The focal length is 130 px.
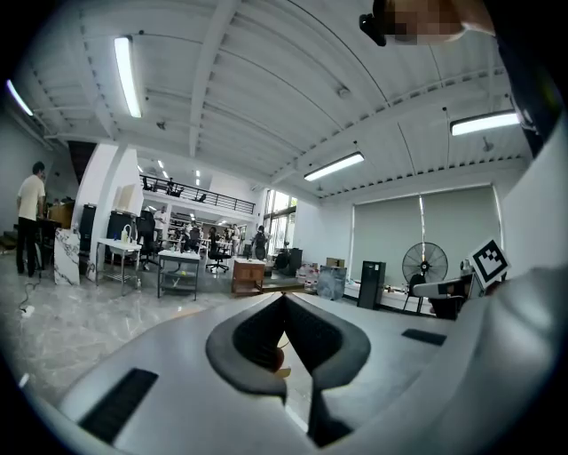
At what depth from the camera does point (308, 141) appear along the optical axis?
202.0 centimetres

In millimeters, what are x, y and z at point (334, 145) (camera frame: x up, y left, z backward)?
(1300, -818, -1853)

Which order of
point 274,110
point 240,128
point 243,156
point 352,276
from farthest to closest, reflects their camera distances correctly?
point 352,276 → point 243,156 → point 240,128 → point 274,110

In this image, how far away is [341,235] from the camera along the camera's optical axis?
3689 mm

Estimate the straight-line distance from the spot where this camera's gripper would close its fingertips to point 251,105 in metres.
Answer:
2.159

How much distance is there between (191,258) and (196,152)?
2154 mm

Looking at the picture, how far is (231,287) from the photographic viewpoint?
9.150 ft

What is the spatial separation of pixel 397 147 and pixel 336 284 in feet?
10.273

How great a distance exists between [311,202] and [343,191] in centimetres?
107.2

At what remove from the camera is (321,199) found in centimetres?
442.3

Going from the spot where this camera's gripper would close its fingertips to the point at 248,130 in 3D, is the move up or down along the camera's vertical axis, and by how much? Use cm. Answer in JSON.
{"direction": "up", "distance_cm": 163.9}

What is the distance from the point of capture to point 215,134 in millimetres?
1958

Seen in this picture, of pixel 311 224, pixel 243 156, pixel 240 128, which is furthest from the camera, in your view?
pixel 311 224

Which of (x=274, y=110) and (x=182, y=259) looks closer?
(x=274, y=110)

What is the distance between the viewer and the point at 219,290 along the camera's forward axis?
2.639 m

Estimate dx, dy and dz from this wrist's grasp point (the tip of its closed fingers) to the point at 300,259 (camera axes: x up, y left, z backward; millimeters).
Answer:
(-993, -587, -4231)

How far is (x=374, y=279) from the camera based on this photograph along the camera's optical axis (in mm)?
2261

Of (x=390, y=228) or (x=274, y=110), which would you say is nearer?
(x=274, y=110)

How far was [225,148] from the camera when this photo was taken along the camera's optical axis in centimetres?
236.2

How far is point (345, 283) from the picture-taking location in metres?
3.224

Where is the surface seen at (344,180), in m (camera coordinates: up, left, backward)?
(1.178, -1.576, -3.115)

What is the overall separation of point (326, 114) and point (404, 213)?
9.206ft

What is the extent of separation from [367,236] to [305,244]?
84.38 inches

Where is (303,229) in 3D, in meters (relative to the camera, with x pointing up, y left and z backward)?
(-0.086, -0.805, -4.962)

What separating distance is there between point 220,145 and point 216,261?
10.131 ft

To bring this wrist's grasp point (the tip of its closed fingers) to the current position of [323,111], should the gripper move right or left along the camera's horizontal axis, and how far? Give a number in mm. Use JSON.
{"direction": "right", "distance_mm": 529}

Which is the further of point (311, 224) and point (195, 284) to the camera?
point (311, 224)
